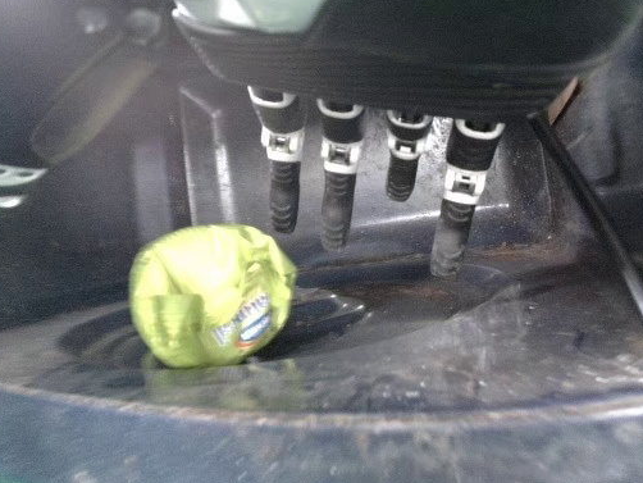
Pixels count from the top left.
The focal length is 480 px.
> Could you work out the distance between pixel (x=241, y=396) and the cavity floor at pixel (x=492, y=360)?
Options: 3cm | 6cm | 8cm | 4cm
6cm
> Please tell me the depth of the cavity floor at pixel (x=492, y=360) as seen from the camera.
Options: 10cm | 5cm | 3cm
10cm
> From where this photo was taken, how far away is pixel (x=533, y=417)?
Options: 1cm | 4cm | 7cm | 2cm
7cm
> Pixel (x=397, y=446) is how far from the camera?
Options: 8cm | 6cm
8cm
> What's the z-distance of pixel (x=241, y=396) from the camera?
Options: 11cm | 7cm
11cm
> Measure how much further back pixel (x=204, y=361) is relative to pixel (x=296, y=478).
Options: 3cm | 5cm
5cm
